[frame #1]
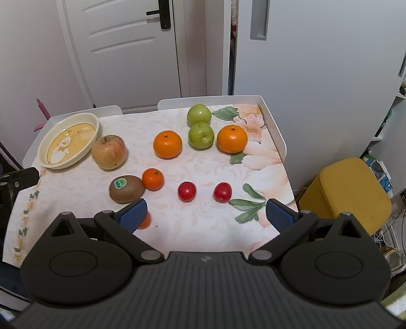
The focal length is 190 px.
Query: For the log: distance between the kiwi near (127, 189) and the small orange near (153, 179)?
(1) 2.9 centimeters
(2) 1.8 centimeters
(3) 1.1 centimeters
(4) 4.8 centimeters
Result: (4)
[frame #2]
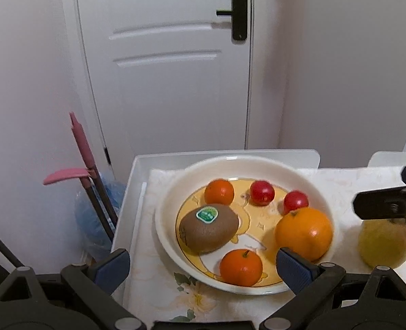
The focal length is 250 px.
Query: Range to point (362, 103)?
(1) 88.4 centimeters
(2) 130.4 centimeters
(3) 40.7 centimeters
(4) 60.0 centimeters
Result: (4)
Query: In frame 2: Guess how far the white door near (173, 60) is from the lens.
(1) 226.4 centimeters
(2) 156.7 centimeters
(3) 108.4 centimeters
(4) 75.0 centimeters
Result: (3)
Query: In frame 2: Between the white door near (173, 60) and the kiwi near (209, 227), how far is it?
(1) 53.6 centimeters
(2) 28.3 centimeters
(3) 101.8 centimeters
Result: (3)
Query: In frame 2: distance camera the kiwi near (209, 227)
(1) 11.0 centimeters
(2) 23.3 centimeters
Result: (2)
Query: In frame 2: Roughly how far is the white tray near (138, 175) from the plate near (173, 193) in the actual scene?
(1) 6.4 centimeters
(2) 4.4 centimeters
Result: (1)
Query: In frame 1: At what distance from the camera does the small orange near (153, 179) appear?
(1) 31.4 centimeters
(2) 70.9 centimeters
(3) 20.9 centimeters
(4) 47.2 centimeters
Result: (1)
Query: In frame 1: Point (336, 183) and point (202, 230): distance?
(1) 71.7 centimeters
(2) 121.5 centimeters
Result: (1)
